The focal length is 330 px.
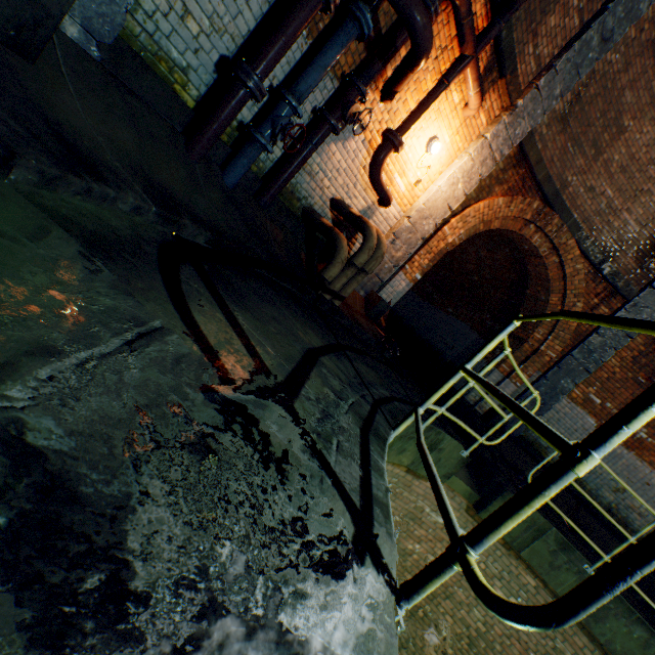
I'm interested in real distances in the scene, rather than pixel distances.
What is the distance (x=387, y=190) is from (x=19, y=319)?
17.3 feet

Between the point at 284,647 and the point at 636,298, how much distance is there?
1002 cm

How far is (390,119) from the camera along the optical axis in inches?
195

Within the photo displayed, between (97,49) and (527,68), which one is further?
(527,68)

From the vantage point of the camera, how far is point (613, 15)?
217 inches

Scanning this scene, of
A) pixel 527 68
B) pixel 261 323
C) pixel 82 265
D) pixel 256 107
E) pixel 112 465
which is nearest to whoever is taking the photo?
pixel 112 465

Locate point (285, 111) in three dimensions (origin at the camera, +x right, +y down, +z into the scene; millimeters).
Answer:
(-459, -2339, 3539)

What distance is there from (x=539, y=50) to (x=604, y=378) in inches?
280

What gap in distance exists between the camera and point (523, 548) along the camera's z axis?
206 inches

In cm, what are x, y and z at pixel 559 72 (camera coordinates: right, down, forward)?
(403, -444, 570)

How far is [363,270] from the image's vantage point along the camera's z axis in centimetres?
504

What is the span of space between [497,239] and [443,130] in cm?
586

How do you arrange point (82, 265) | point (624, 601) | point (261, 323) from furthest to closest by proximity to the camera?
point (624, 601) → point (261, 323) → point (82, 265)

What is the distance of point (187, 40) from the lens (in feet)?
9.12

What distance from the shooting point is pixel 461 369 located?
2.36 m

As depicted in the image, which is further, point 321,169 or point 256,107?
point 321,169

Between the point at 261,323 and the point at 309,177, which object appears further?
the point at 309,177

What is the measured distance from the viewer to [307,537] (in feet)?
3.36

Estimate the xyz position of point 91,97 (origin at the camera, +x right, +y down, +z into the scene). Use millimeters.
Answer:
(-1529, -1489, 2123)

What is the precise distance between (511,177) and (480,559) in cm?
726

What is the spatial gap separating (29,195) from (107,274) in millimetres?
420

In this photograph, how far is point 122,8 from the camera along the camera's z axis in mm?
2180

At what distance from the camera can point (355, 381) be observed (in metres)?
2.81
